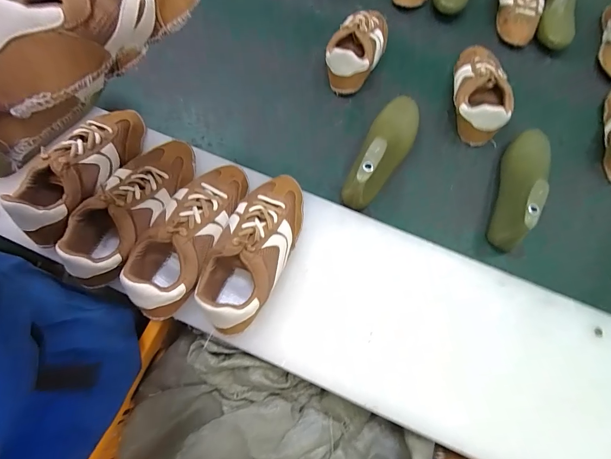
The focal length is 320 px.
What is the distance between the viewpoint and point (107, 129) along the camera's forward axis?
0.48m

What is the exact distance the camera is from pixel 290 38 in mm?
703

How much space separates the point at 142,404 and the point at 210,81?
2.043ft

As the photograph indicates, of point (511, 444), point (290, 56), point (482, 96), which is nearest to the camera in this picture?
point (511, 444)

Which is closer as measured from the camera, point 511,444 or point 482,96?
point 511,444

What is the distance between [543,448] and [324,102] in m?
0.63

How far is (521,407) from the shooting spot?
41.0 centimetres

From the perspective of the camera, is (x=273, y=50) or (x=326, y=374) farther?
(x=273, y=50)

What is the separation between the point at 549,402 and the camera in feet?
1.35

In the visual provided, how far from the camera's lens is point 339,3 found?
0.74m

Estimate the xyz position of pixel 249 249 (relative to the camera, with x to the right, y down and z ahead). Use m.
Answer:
(-0.067, 0.025, 0.392)

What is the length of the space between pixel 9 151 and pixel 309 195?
34.2cm

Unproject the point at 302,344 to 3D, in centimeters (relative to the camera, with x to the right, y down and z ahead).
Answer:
(-0.4, 15.1, 42.2)

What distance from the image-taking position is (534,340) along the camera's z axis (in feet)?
1.45

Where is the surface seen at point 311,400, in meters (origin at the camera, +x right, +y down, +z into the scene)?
(0.009, 0.267, 0.499)

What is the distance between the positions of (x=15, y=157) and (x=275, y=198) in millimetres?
268

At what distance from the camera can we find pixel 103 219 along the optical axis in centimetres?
43.2

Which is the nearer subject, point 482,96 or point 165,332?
point 165,332

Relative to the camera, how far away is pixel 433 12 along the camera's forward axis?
74.1 cm

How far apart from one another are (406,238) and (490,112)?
284 mm

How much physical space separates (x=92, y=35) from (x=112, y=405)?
417 mm

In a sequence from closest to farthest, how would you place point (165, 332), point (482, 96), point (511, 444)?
point (511, 444) → point (165, 332) → point (482, 96)

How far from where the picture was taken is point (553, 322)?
0.45 metres
